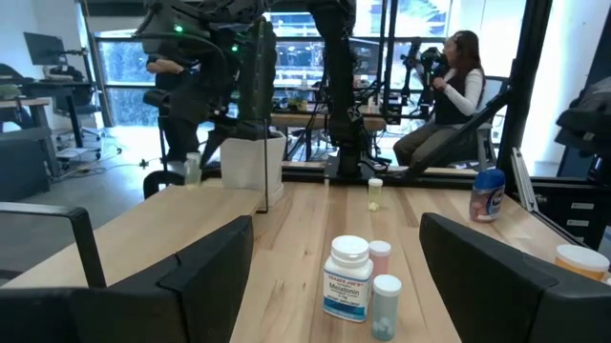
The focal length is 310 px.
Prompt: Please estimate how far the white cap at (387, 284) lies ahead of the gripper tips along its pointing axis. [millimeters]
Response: 147mm along the approach axis.

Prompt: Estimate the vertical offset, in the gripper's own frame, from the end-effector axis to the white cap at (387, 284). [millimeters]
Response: It's 146mm down in the gripper's frame.

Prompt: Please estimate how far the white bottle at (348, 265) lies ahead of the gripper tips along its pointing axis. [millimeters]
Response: 166mm along the approach axis.

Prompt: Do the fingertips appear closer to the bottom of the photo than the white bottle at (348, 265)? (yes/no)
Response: No.

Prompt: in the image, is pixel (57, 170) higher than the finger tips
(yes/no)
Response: Yes.

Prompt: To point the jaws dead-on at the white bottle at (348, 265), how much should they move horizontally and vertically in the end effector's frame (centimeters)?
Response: Move 3.0cm to the right and 13.7cm down.

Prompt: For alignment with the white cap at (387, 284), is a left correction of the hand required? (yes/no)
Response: No

